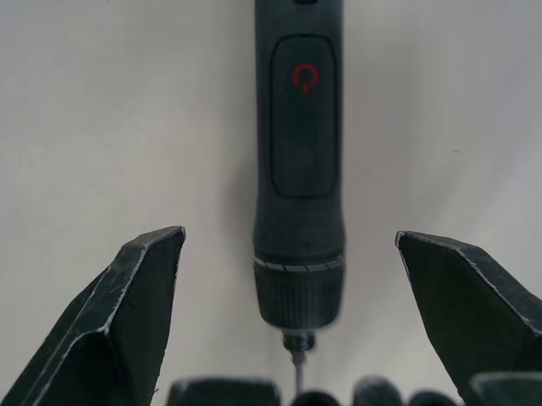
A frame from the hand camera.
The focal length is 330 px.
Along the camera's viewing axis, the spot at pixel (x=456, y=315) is 76 mm out.
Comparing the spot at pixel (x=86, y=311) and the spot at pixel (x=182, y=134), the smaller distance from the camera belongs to the spot at pixel (x=86, y=311).
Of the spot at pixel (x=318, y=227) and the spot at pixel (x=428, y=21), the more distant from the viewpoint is the spot at pixel (x=428, y=21).
